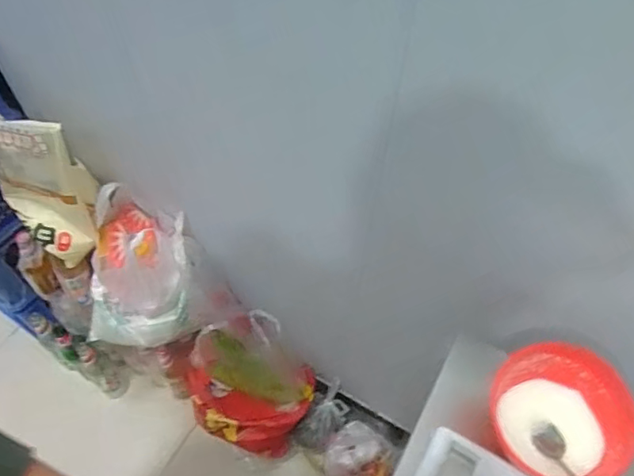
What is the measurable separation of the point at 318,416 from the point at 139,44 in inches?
34.86

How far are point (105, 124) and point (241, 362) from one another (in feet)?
1.952

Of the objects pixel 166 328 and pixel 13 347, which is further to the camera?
pixel 13 347

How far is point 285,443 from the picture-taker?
1.283m

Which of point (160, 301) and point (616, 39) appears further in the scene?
point (160, 301)

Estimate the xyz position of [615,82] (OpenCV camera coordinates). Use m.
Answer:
(0.353, -0.183, 0.625)

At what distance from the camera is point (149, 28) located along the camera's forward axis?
743 millimetres

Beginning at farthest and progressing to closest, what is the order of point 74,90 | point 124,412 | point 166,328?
point 124,412
point 166,328
point 74,90

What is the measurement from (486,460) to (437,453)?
5.6cm

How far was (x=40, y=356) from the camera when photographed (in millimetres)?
1595

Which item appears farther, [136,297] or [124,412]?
[124,412]

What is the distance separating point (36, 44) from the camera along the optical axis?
87.4cm

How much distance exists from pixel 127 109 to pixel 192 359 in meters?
0.572

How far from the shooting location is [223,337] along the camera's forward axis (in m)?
1.172

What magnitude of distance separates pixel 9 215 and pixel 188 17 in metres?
0.653

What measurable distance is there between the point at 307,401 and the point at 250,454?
208 mm

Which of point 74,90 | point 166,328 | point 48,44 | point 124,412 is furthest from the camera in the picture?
point 124,412

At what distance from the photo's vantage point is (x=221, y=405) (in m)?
1.224

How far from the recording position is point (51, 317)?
4.198 ft

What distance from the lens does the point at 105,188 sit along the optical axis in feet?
3.198

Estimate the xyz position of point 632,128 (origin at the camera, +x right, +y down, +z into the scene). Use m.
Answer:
(0.397, -0.137, 0.665)

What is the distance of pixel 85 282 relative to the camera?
112.8cm

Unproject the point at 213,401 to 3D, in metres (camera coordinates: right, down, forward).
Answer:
(-0.239, 0.378, 1.225)
